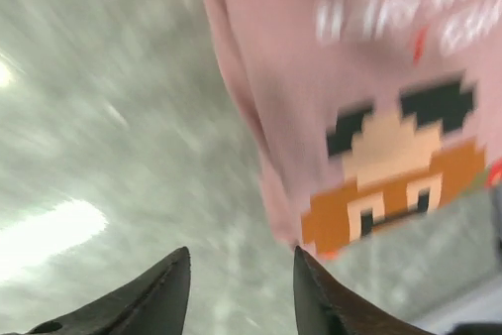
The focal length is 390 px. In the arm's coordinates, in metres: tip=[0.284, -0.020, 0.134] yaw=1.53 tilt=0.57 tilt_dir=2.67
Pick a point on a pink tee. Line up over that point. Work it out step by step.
Pink tee: pixel (376, 124)
Going straight down, the gripper lands at: (200, 175)
Gap right in the picture ≈ 0.077 m
Gap up in the picture ≈ 0.042 m
Picture right, in the arm's axes = (cos(yaw), sin(yaw)) = (cos(1.53), sin(1.53)) = (0.041, 0.999)
Picture up, in the arm's axes = (-sin(yaw), cos(yaw)) = (-0.999, 0.041)
Move = gap right × picture right + gap up × picture up = 0.077 × (0.041, 0.999) + 0.042 × (-0.999, 0.041) = (-0.039, 0.079) m
Goal = tip + move = (0.284, -0.020) + (-0.039, 0.079) = (0.245, 0.059) m
Distance to move = √((-0.039)² + 0.079²) = 0.088 m
Lined up to begin with (within 0.02 m)? 0.088 ≥ 0.02, so no
